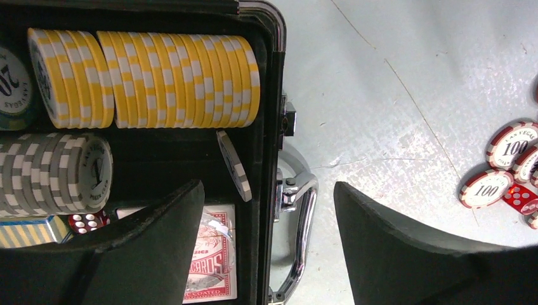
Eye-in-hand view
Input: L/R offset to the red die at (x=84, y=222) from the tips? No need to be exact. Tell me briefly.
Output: 10 cm left.
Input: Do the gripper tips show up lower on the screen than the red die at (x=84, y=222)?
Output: No.
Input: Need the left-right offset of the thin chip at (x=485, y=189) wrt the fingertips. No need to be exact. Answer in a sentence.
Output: My estimate is 17 cm right.
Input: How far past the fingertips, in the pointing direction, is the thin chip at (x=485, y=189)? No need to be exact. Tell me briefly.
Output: Something like 3 cm.
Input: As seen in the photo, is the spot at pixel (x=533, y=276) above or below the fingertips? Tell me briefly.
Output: In the photo, the spot at pixel (x=533, y=276) is below the fingertips.
